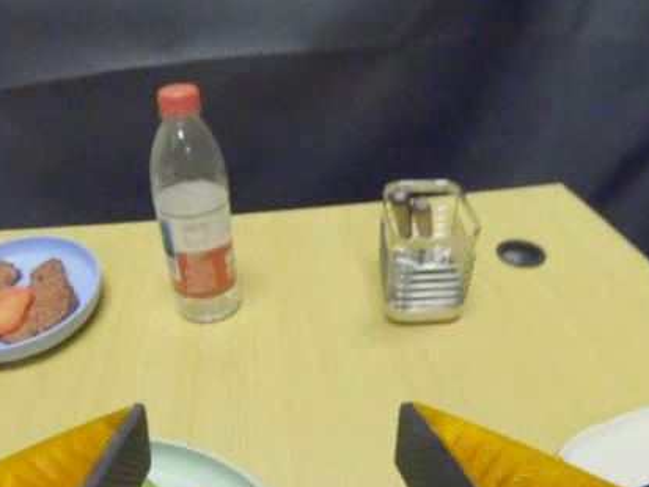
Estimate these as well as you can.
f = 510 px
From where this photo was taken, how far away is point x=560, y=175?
Looks like 82.4 cm.
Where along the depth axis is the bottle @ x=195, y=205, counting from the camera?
That's 39.0 cm.
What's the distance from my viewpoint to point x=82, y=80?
Estimated at 62.1 cm.
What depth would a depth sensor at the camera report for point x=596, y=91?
Somewhere near 73.7 cm.
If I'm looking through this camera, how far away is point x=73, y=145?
About 66.9 cm from the camera.
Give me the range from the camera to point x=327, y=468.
Estimated at 31.7 cm.
